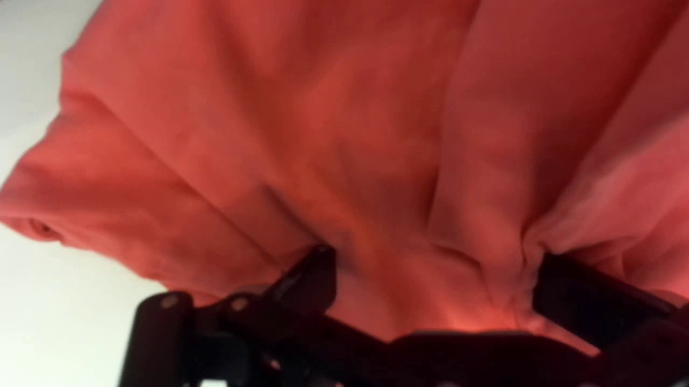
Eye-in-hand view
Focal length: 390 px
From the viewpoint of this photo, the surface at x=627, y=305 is 3.8 inches away.
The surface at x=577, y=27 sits 4.5 inches from the camera.
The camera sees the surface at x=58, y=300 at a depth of 6.4 inches.
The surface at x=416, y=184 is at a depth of 5.3 inches.
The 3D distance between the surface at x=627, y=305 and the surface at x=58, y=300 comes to 7.8 inches.
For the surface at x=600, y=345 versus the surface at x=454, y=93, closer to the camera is the surface at x=600, y=345.
